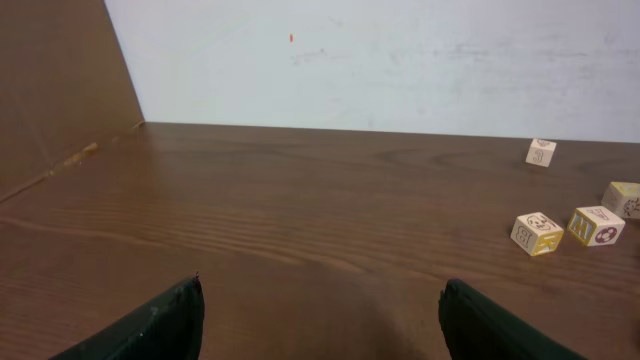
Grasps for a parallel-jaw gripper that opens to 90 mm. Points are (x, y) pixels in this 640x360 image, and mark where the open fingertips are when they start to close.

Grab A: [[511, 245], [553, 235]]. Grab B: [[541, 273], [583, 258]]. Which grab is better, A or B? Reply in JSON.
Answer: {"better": "A", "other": "misses"}

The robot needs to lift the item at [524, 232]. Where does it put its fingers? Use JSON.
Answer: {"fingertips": [[504, 220], [563, 266]]}

